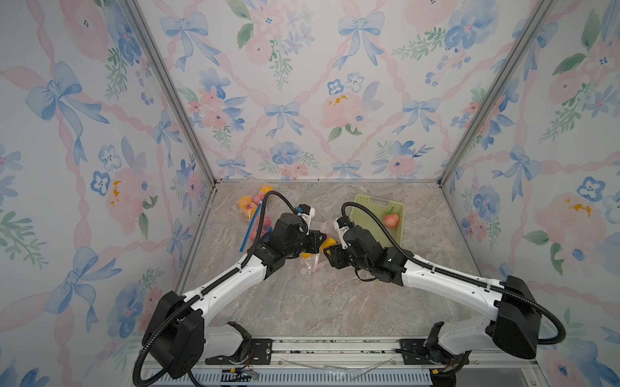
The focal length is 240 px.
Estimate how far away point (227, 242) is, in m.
1.00
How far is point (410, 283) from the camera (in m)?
0.54
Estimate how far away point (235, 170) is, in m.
1.22
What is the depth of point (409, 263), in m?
0.54
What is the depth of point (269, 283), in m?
0.90
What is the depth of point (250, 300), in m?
0.86
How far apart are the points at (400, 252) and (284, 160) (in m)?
0.78
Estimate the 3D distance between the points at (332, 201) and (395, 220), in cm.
29.9
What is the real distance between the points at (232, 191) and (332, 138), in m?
0.54
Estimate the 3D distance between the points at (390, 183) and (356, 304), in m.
0.64
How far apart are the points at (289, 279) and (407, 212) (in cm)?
61.0
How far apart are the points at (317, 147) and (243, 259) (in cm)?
69.9
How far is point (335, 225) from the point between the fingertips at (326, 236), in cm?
8.6
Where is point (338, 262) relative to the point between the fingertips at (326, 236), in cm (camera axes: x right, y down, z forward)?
3.0, 6.0, -10.5
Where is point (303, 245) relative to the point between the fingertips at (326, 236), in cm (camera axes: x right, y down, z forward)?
-7.1, 1.2, -10.8
